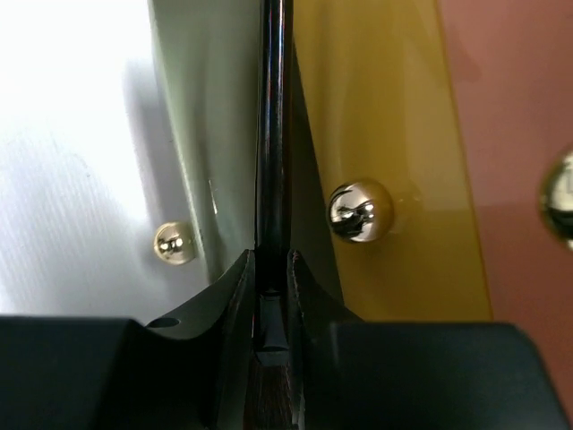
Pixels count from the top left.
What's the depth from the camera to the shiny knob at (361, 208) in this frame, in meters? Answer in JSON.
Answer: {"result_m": 0.12}
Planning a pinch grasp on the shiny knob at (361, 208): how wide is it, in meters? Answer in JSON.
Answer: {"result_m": 0.02}
